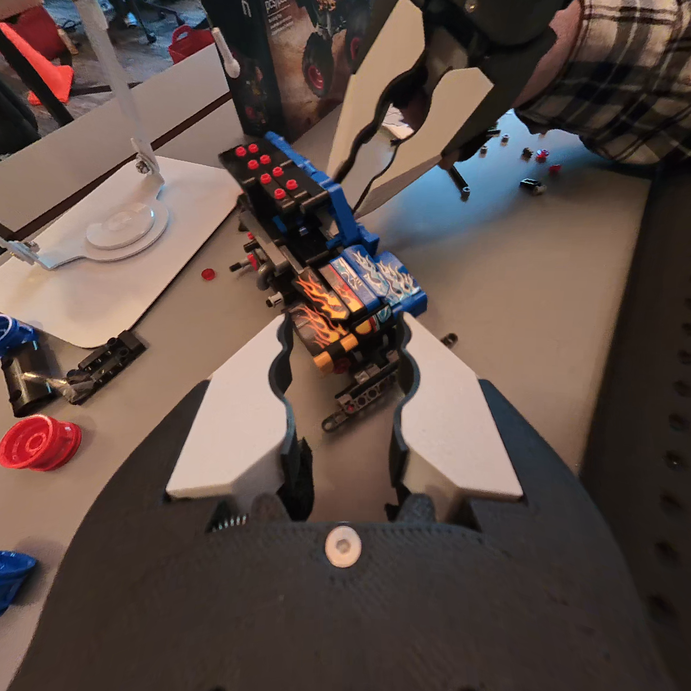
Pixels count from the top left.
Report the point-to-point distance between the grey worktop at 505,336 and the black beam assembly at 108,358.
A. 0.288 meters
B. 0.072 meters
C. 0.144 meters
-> A
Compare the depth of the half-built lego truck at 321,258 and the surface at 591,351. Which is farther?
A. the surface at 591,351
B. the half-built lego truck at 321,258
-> A
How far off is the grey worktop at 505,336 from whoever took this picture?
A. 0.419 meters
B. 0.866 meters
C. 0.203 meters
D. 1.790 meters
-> C
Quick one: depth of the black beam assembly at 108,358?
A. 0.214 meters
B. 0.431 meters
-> A
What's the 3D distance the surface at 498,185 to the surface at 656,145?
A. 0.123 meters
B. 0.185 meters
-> A
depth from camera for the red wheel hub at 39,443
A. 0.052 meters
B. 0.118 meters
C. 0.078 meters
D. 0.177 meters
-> D
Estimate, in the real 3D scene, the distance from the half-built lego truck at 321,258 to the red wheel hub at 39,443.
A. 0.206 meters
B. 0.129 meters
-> A
